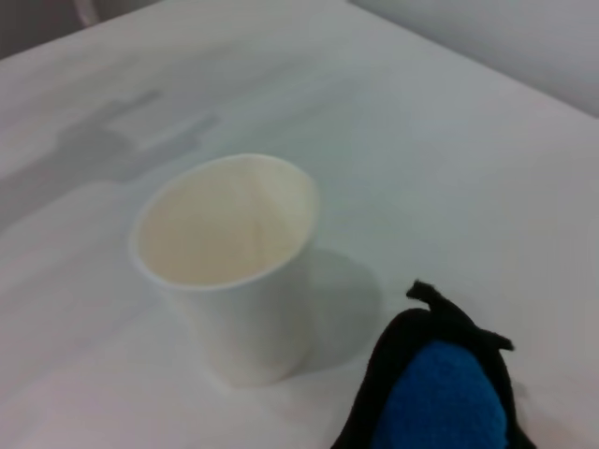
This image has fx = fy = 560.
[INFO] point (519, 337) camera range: 24.9 centimeters.
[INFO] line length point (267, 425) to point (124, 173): 20.0 centimeters.
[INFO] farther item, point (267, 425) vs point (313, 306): Point (313, 306).
